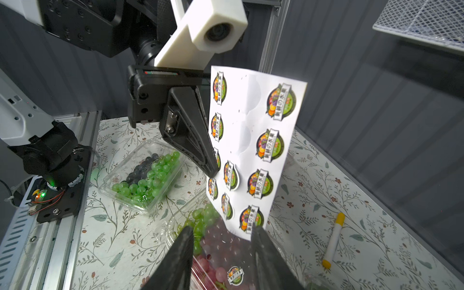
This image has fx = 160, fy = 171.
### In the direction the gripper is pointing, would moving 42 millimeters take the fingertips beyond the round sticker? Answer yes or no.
No.

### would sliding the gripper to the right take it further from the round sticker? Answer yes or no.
No.

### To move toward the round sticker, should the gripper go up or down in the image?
Down.

